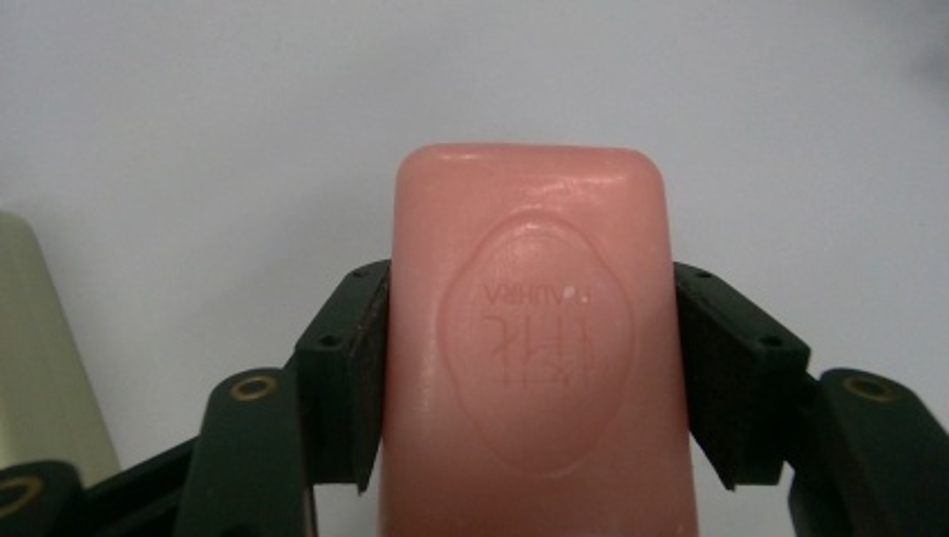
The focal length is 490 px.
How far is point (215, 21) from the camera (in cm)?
19.5
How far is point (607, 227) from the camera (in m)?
0.084
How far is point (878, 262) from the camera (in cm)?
17.0
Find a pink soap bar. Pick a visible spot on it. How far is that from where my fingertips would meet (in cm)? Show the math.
Where the fingertips would meet: pixel (516, 301), depth: about 11.4 cm
Pink soap bar: pixel (536, 430), depth: about 7.6 cm
Ahead = object depth - fingertip depth = 7.6 - 11.4 = -3.8 cm
Right of the fingertips: about 0.0 cm
Down from the fingertips: about 1.8 cm
Straight-line distance = sqrt(ahead^2 + right^2 + down^2) = sqrt((-3.8)^2 + 0.0^2 + 1.8^2) = 4.2 cm
